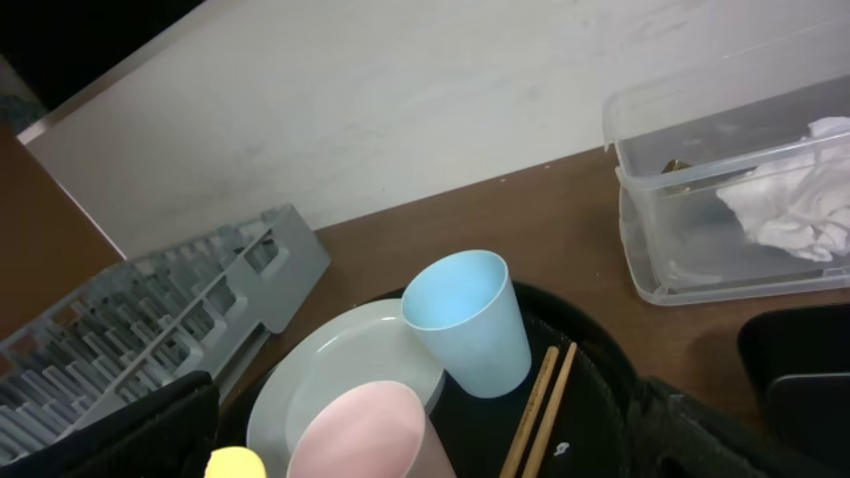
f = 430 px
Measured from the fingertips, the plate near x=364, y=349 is 33.1 cm away.
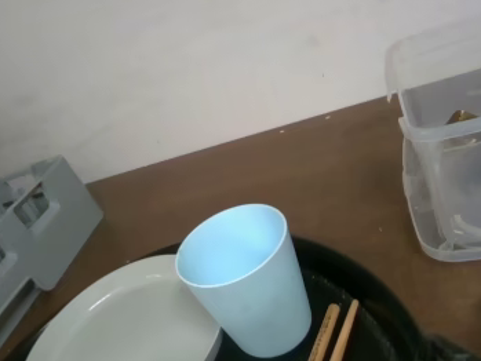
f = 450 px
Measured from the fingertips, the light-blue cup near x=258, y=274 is 16.5 cm away.
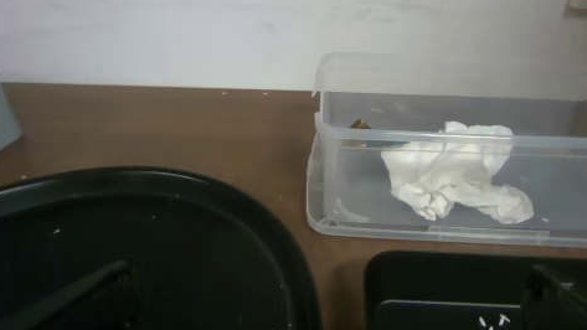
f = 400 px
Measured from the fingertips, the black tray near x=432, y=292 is 21.8 cm away.
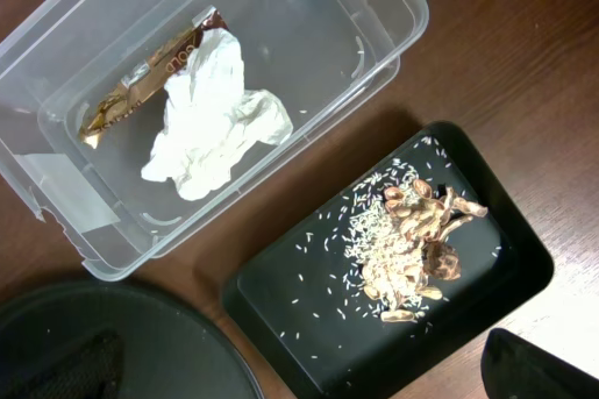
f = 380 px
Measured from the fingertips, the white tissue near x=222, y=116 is 27.3 cm away.
